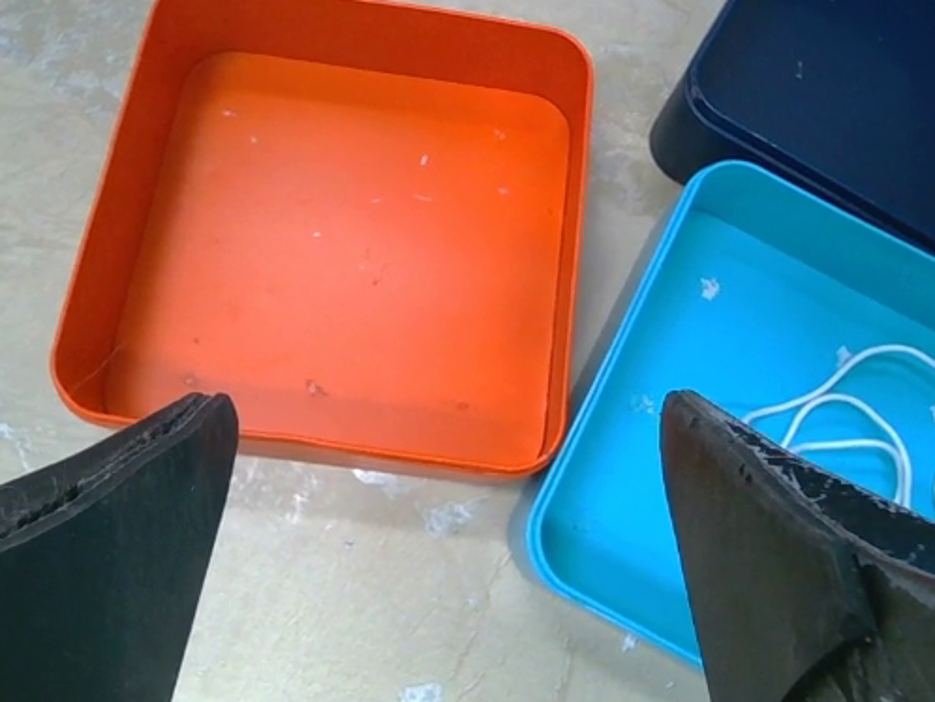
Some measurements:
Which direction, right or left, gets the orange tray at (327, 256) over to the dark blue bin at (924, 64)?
Right.

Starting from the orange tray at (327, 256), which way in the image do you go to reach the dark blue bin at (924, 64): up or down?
Up.

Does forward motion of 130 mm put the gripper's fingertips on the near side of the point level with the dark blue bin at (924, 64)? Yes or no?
Yes.

